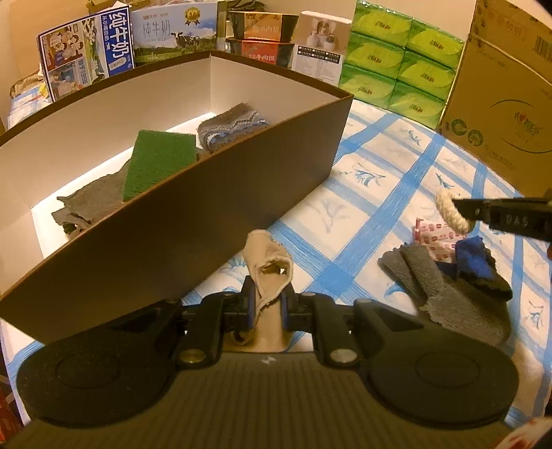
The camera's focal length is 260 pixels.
Operator: Work out how far the grey cloth @ (x=93, y=204) is from the camera's viewpoint. Answer in a sentence.
Robot: Looking through the camera, the grey cloth @ (x=93, y=204) is about 20.8 centimeters away.
Operator: What is the Euclidean distance between the grey cloth @ (x=93, y=204) and the beige cloth @ (x=267, y=266)? Answer in a sentence.
Robot: The distance from the grey cloth @ (x=93, y=204) to the beige cloth @ (x=267, y=266) is 18.6 centimeters.
Operator: Depth of point (x=103, y=331) from the viewer? Answer in a sentence.
Robot: Seen from the camera, point (x=103, y=331) lies at a depth of 6.3 centimeters.
